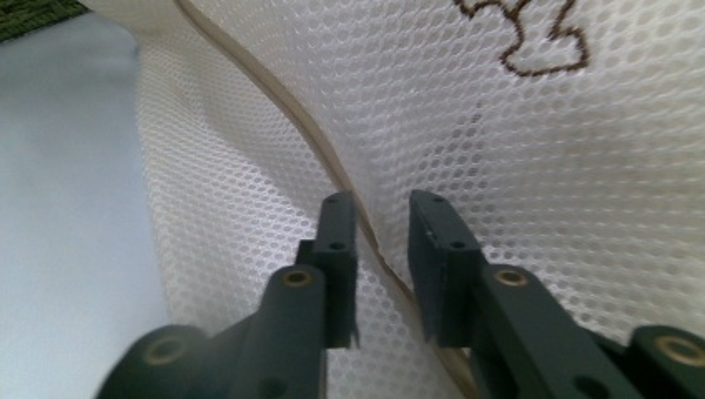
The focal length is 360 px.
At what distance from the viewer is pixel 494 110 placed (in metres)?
0.10

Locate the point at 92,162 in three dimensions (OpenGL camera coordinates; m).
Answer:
(-0.118, 0.017, -0.164)

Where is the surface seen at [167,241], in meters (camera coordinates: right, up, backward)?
(-0.068, -0.016, -0.131)

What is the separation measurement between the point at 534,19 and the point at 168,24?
0.17m

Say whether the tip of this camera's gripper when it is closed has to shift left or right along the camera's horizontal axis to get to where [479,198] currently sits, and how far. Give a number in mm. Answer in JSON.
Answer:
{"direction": "right", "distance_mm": 25}

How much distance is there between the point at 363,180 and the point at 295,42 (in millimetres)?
44

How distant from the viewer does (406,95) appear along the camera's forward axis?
9.8cm

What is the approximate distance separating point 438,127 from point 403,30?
0.03m

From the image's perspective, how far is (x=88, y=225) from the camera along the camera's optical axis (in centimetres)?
14.5

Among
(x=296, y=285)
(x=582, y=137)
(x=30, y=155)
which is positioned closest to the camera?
(x=296, y=285)

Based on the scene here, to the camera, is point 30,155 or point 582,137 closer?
point 582,137

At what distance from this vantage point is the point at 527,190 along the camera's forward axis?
3.50 inches

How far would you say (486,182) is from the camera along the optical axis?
94 mm

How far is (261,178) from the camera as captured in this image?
0.447ft

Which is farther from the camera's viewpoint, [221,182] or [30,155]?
[30,155]

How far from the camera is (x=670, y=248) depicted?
7.4 centimetres

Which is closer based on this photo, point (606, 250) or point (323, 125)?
point (606, 250)

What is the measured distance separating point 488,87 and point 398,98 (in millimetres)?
27

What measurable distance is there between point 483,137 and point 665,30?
4.4 cm

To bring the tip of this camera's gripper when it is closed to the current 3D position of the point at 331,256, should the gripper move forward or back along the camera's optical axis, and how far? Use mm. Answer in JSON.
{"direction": "back", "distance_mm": 40}

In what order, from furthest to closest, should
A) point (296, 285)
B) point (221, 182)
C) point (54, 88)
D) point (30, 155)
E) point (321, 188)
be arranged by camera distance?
1. point (54, 88)
2. point (30, 155)
3. point (221, 182)
4. point (321, 188)
5. point (296, 285)

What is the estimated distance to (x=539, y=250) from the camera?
0.09 m

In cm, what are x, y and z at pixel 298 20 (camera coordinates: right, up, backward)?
(-1.7, 5.7, -11.4)

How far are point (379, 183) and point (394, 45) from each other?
1.61 inches

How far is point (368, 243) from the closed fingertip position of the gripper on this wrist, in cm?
0.9

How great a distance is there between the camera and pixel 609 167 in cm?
8.5

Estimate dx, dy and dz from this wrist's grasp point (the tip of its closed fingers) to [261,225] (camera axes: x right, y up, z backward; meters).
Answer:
(-0.038, -0.002, -0.005)
